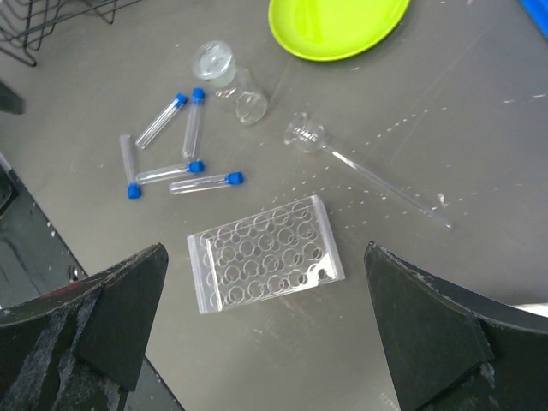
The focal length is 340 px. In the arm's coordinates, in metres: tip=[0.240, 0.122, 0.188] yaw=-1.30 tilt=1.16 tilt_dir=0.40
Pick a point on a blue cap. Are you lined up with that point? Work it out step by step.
Blue cap: at (235, 179)
Where the gripper would land, going straight down: (317, 276)
Error right in the picture ≈ -0.087 m
Error up in the picture ≈ 0.102 m
Picture right, in the arm's axes = (cos(yaw), sin(yaw)) = (cos(-1.30), sin(-1.30)) = (0.267, -0.964)
Picture up, in the arm's axes = (-sin(yaw), cos(yaw)) = (0.964, 0.267)
Move = error right × picture right + error up × picture up = -0.087 × (0.267, -0.964) + 0.102 × (0.964, 0.267) = (0.075, 0.111) m
Goal = tip + move = (0.240, 0.122) + (0.075, 0.111) = (0.315, 0.233) m
Length of the move = √(0.075² + 0.111²) = 0.134 m
Lined up (within 0.02 m)? 0.134 ≥ 0.02, so no
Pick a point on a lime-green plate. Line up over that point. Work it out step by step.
Lime-green plate: at (318, 30)
Where the gripper would land, going straight down: (317, 276)
Error right in the picture ≈ 0.008 m
Error up in the picture ≈ 0.267 m
Picture right, in the arm's axes = (cos(yaw), sin(yaw)) = (cos(-1.30), sin(-1.30)) = (0.267, -0.964)
Picture up, in the arm's axes = (-sin(yaw), cos(yaw)) = (0.964, 0.267)
Move = error right × picture right + error up × picture up = 0.008 × (0.267, -0.964) + 0.267 × (0.964, 0.267) = (0.260, 0.064) m
Goal = tip + move = (0.240, 0.122) + (0.260, 0.064) = (0.500, 0.186) m
Length of the move = √(0.260² + 0.064²) = 0.268 m
Lined up before the move (within 0.02 m)? 0.268 ≥ 0.02, so no
